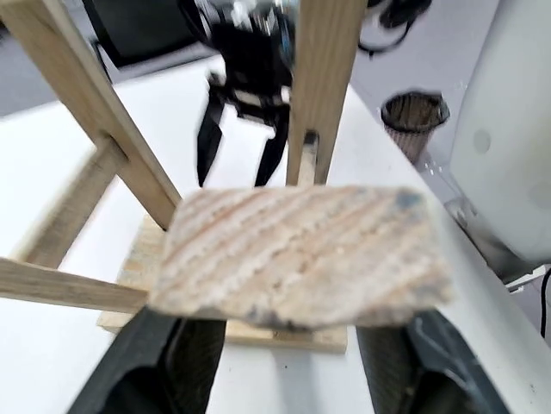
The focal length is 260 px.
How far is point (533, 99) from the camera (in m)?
0.17
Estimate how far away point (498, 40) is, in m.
0.19
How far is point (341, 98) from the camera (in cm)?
13.8
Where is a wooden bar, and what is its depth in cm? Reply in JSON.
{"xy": [60, 64], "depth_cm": 13.1}
